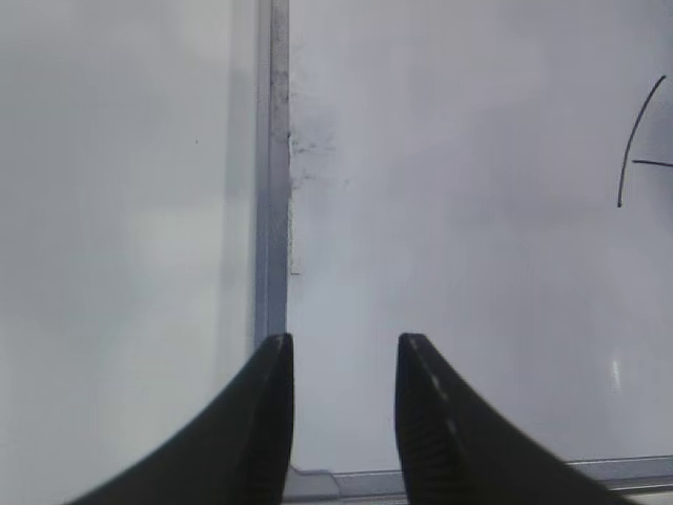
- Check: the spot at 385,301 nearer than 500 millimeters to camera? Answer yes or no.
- Yes.
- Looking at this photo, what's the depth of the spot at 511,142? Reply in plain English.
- Somewhere near 323 millimeters.
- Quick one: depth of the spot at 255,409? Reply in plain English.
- The depth is 84 millimeters.
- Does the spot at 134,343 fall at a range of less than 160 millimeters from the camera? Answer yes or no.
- No.
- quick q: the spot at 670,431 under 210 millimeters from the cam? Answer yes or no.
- No.
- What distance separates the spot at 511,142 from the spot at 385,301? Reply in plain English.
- Best guess: 132 millimeters.
